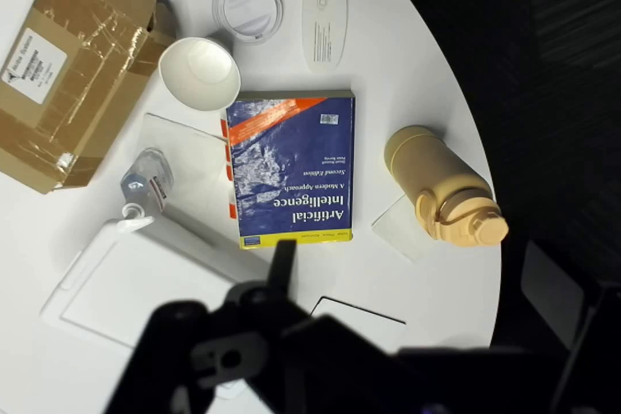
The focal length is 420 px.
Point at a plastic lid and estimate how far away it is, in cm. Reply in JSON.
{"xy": [248, 18], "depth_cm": 55.9}
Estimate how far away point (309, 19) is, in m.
0.581
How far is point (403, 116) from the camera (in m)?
0.670
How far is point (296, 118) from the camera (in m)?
0.601
